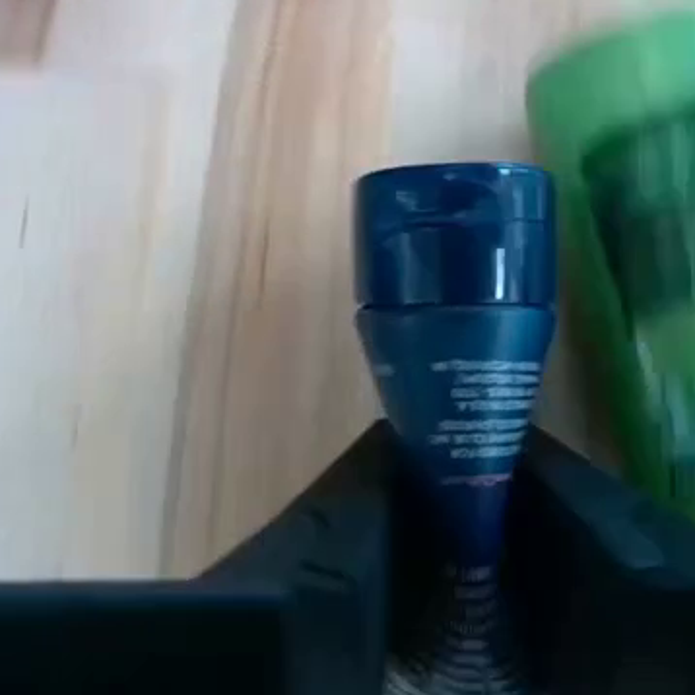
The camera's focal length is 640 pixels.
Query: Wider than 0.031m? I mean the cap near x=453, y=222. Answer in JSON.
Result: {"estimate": false}
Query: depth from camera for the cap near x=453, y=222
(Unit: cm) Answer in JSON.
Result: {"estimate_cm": 7.7}
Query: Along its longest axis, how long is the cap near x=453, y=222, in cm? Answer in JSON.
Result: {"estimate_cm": 2.6}
